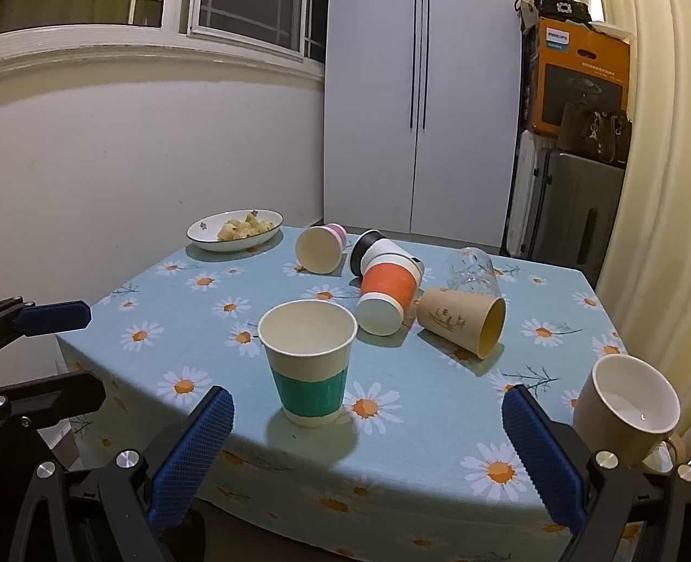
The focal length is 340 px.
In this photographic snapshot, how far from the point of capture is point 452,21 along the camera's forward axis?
1.215 meters

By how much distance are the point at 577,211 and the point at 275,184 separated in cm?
124.3

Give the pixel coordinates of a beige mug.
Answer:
(626, 409)

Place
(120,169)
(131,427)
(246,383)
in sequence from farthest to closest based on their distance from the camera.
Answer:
1. (120,169)
2. (131,427)
3. (246,383)

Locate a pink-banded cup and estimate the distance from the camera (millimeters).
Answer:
[321,246], 516 millimeters

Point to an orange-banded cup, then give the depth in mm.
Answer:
(386, 293), 367 mm

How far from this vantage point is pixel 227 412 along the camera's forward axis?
0.099m

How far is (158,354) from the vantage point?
34.9cm

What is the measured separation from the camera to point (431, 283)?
19.83 inches

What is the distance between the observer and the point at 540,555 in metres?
0.204

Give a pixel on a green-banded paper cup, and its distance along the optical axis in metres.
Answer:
[308,360], 0.221 metres

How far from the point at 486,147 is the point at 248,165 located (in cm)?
110.7

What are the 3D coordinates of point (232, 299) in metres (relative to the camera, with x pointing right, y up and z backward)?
(-0.162, -0.025, -0.459)

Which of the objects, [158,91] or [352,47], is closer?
[158,91]

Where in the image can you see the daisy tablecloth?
(424, 427)

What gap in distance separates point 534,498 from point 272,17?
1.696 m

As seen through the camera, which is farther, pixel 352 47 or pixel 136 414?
pixel 352 47

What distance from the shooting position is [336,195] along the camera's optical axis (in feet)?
6.012

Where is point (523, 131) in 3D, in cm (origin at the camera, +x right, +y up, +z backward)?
(83.8, 72.9, -132.9)

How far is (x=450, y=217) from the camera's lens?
167.6cm

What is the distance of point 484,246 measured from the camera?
1.678m

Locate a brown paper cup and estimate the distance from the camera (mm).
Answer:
(462, 320), 331 mm

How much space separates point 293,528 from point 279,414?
190 millimetres
